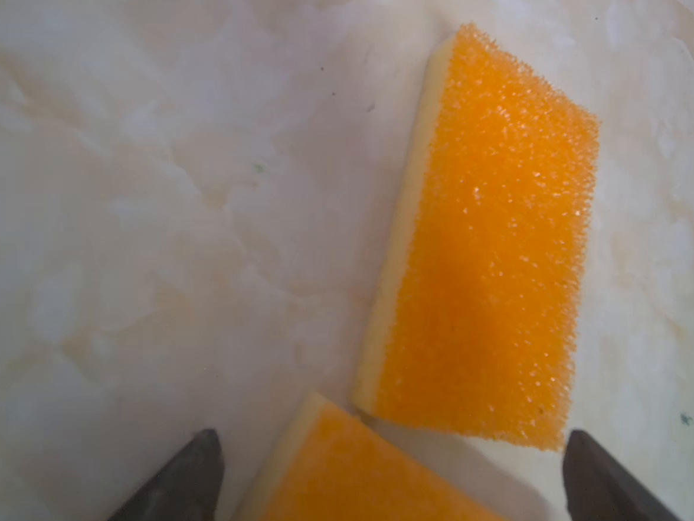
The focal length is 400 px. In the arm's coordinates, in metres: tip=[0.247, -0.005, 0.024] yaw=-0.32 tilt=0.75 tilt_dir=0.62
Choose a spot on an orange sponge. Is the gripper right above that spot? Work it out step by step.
Orange sponge: pixel (345, 511)
Where the gripper would land: (374, 447)
Offset right in the image ≈ -0.008 m
Offset up in the image ≈ -0.011 m
Image right, in the arm's axes = (cos(yaw), sin(yaw)) = (cos(-0.32), sin(-0.32)) = (0.949, -0.315)
Image up, in the arm's axes = (-sin(yaw), cos(yaw)) = (0.315, 0.949)
Move = offset right × image right + offset up × image up = -0.008 × (0.949, -0.315) + (-0.011) × (0.315, 0.949) = (-0.011, -0.008) m
Target = tip + move = (0.247, -0.005) + (-0.011, -0.008) = (0.236, -0.013) m
Distance to move = √((-0.011)² + (-0.008)²) = 0.014 m
Lined up (within 0.02 m)? 0.014 < 0.02, so yes
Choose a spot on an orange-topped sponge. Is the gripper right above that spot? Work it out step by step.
Orange-topped sponge: pixel (471, 331)
Where the gripper would land: (374, 447)
Offset right in the image ≈ 0.032 m
Offset up in the image ≈ 0.024 m
Image right, in the arm's axes = (cos(yaw), sin(yaw)) = (cos(-0.32), sin(-0.32)) = (0.949, -0.315)
Image up, in the arm's axes = (-sin(yaw), cos(yaw)) = (0.315, 0.949)
Move = offset right × image right + offset up × image up = 0.032 × (0.949, -0.315) + 0.024 × (0.315, 0.949) = (0.038, 0.013) m
Target = tip + move = (0.247, -0.005) + (0.038, 0.013) = (0.285, 0.008) m
Distance to move = √(0.038² + 0.013²) = 0.040 m
Lined up (within 0.02 m)? 0.040 ≥ 0.02, so no
